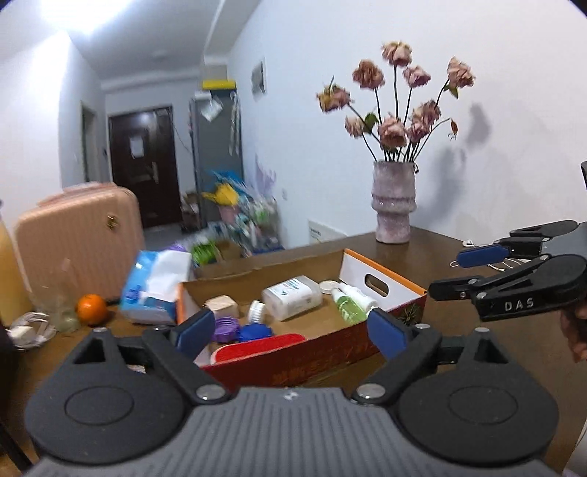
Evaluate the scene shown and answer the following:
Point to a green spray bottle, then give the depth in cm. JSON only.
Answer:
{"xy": [349, 310], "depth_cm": 41.8}

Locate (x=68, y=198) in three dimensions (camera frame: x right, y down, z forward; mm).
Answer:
(-466, -98, 425)

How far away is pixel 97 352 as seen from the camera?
0.076m

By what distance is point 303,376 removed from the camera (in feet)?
0.985

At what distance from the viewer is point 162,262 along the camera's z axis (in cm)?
46.1

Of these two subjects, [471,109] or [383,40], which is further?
[383,40]

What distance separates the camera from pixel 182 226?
13.865 ft

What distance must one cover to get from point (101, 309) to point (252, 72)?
2.502m

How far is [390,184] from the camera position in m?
0.712

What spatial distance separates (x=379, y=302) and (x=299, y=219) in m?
1.511

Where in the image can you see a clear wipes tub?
(292, 297)

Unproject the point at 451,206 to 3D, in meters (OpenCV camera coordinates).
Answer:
(0.520, -0.125, 0.782)

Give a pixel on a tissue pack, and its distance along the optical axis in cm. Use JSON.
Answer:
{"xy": [156, 281], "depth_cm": 43.7}

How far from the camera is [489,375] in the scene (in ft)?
0.178

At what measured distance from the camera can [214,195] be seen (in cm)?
274.9

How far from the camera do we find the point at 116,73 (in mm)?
2958

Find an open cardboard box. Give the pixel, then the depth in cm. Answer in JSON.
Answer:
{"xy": [382, 272], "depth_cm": 44.6}

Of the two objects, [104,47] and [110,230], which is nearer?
[110,230]

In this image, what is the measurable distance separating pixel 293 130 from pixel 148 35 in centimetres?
246.0

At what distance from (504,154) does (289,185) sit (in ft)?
5.146

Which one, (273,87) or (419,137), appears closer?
(419,137)
